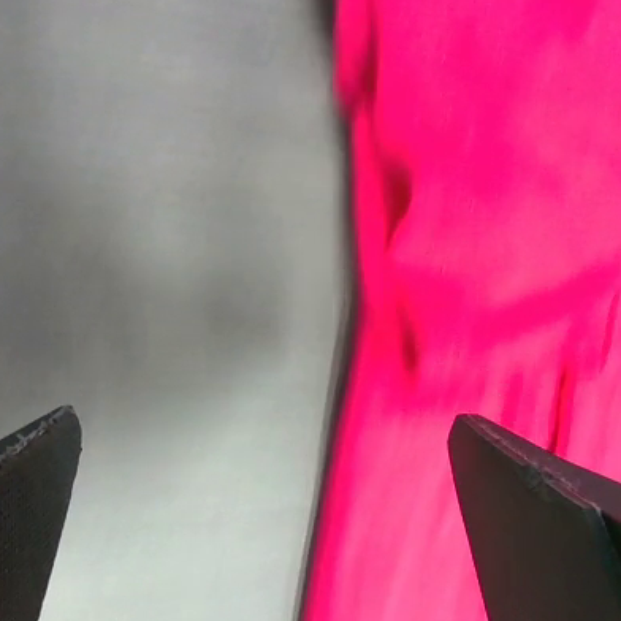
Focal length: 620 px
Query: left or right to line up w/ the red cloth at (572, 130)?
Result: Right.
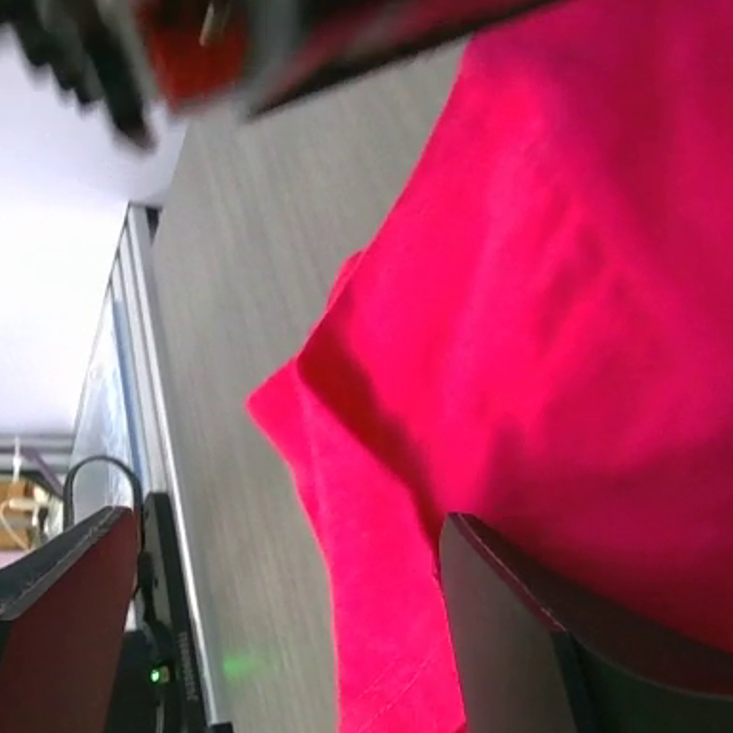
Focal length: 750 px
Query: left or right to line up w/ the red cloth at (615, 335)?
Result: Right.
